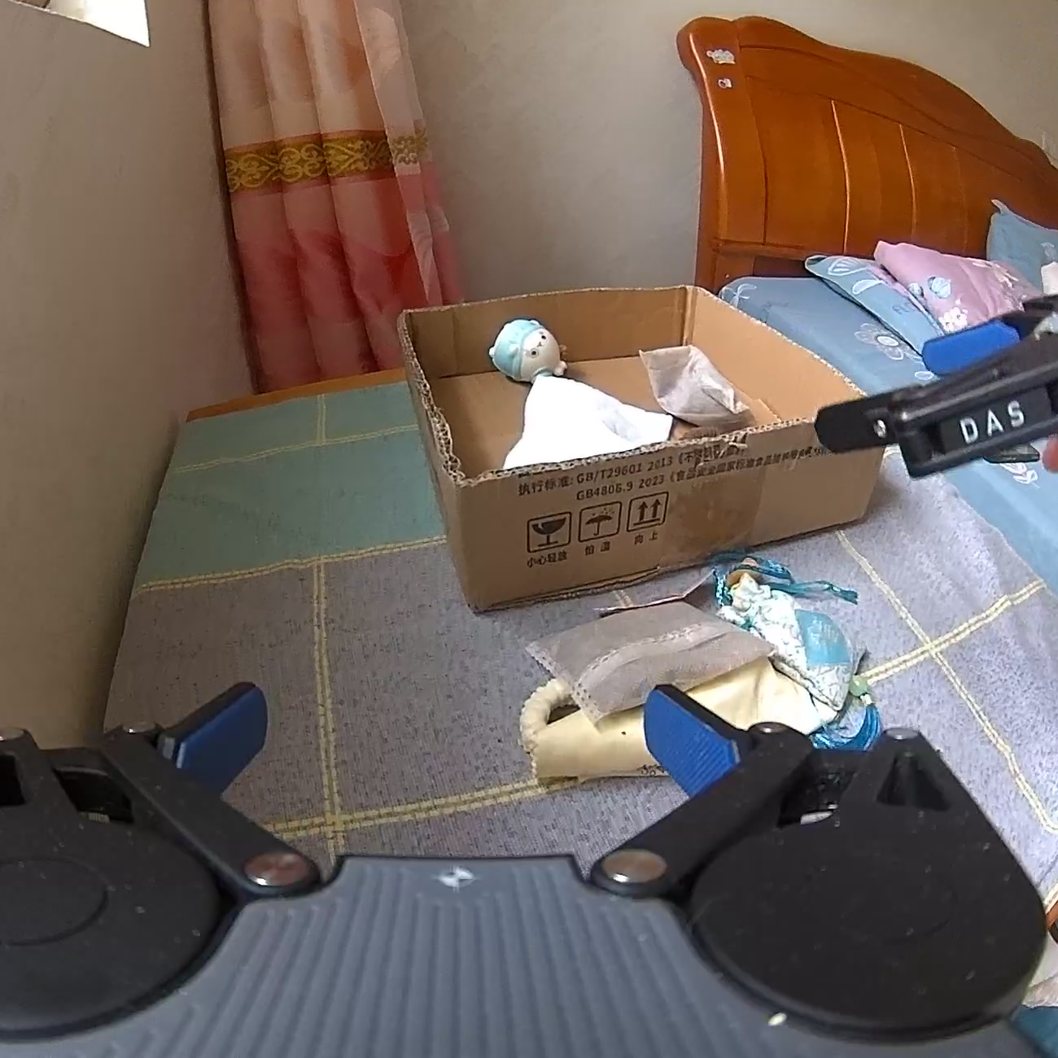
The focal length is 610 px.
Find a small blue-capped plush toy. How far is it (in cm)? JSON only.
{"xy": [523, 351], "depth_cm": 41.3}
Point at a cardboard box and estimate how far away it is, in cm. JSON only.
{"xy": [600, 523], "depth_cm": 26.3}
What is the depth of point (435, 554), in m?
0.321
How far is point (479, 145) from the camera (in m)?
1.017
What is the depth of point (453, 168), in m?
1.039
